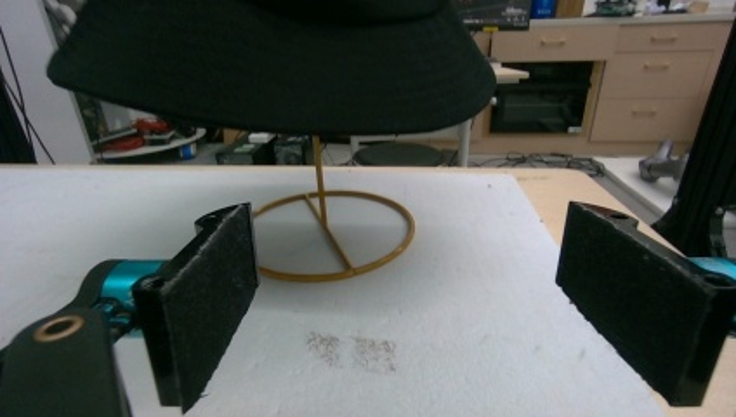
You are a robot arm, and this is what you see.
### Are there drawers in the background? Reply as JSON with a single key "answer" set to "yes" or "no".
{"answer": "yes"}

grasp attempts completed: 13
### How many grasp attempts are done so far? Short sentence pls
13 grasp attempts have been completed.

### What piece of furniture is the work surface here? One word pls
Table

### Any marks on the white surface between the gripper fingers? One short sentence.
Yes, there are a couple of faint brownish speckled smudges on it.

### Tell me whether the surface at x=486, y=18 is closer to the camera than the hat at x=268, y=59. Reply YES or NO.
NO

